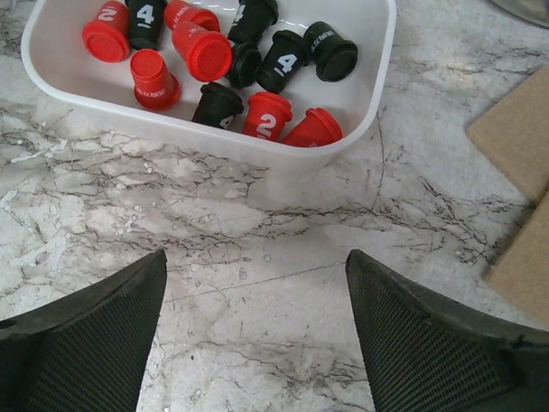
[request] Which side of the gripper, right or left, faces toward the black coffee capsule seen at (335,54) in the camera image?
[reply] right
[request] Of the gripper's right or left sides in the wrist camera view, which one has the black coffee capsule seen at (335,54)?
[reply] right
